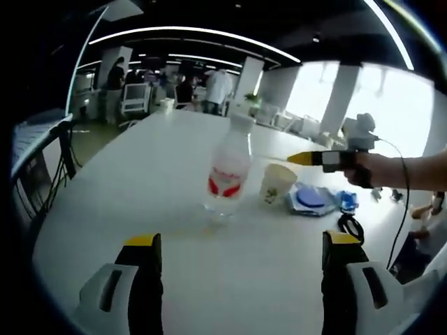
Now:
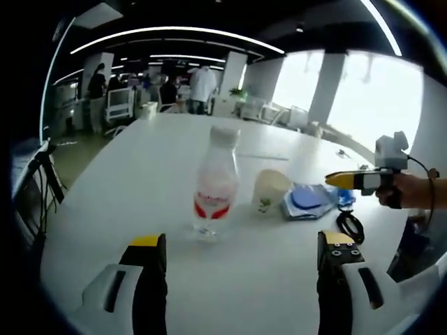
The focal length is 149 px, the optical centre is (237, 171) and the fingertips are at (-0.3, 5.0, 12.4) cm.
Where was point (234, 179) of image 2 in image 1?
[247, 160]
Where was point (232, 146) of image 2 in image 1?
[248, 132]
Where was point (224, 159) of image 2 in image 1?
[239, 142]
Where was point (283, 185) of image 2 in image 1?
[289, 177]
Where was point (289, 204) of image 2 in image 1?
[294, 200]
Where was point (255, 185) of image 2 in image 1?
[264, 177]
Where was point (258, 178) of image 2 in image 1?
[267, 171]
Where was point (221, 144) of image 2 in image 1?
[238, 128]
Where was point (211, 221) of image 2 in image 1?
[221, 203]
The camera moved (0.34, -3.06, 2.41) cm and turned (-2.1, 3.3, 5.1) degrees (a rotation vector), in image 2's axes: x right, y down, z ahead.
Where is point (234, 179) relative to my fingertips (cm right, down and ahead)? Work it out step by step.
Match in image 1: (247, 160)
Lens distortion: small
With the camera's turn undone = (247, 160) rotated by (2.1, -3.3, -5.1) degrees = (237, 154)
Disparity in y = 154 - 179 = -25 px
Pixels from centre = 154 - 171 = -17 px
Depth = (focal length * move down - pixels from centre * move ahead) / disparity = (149 * (-3.06) - (-17) * 2.41) / (-25) = (-455.94 - (-40.97)) / (-25) = -414.97 / (-25) = 16.6 cm
Right of the camera = (x - centre x) * depth / focal length = (234 - 237) * 16.6 / 149 = -0.3 cm
Down from the camera = (y - centre y) * depth / focal length = (179 - 171) * 16.6 / 149 = 0.9 cm
From the fingertips = (right, down, depth) - fingertips = (-0.3, 0.9, 16.6) - (-0.3, 5.0, 12.4) = (0.0, -4.1, 4.2) cm
Would closing now pinch that exact spot? no
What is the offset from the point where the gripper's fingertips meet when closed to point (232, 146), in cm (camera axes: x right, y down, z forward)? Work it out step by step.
Match in image 1: (248, 132)
Lens distortion: too large to triangulate
Depth by eye ~ 15.0 cm
Right of the camera = (x - centre x) * depth / focal length = (232 - 237) * 15.0 / 149 = -0.5 cm
Down from the camera = (y - centre y) * depth / focal length = (146 - 171) * 15.0 / 149 = -2.5 cm
From the fingertips = (right, down, depth) - fingertips = (-0.5, -2.5, 15.0) - (-0.3, 5.0, 12.4) = (-0.2, -7.5, 2.6) cm
Would closing now pinch that exact spot? no
